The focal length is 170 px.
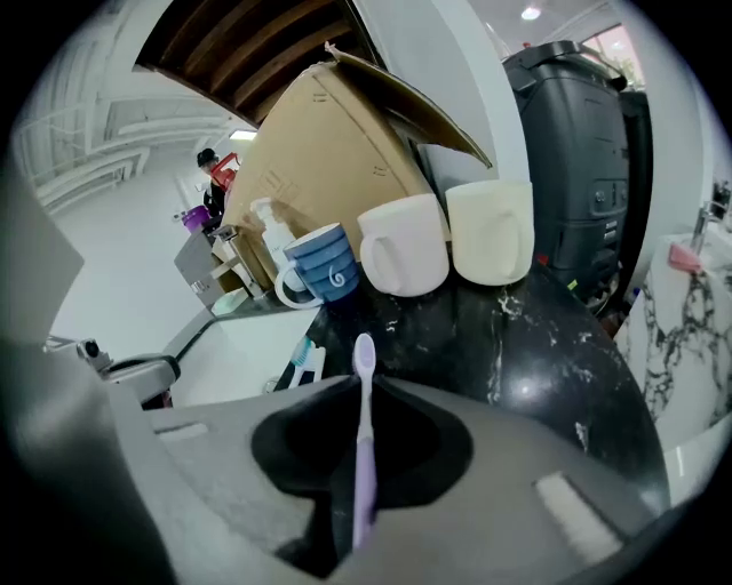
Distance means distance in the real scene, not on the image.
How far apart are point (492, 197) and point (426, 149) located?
5.125 feet

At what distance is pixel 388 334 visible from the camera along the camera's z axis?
156mm

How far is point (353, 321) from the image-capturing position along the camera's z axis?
0.186 meters

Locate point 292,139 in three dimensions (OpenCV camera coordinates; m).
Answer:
(-0.103, -0.209, 0.180)

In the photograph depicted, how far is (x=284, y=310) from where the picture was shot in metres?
0.290

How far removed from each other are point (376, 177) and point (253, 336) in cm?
31.0

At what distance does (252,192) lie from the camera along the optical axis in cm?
25.0

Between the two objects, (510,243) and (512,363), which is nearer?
(512,363)

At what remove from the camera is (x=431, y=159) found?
109.4cm

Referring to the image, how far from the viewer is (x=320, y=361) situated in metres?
0.145

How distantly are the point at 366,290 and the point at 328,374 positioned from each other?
11.6cm

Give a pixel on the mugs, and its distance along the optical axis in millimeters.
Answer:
(400, 245), 147 millimeters

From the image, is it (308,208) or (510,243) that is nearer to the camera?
(510,243)

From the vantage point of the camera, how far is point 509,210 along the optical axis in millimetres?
105

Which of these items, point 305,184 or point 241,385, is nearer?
point 241,385

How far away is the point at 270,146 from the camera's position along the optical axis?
189 millimetres

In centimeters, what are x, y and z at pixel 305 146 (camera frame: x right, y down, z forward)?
(-8.4, -19.8, 18.7)

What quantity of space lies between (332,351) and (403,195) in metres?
0.221
